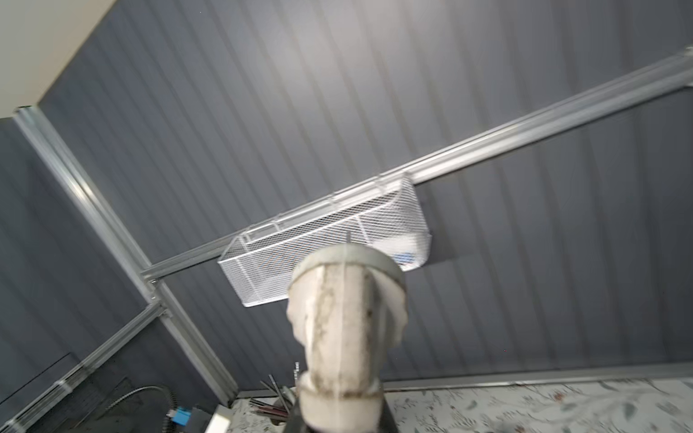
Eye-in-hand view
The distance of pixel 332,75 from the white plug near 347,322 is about 499 millimeters.
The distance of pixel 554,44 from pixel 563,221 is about 240 millimeters.
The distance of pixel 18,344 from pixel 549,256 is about 1061 millimeters.
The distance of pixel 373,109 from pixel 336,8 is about 144 millimeters.
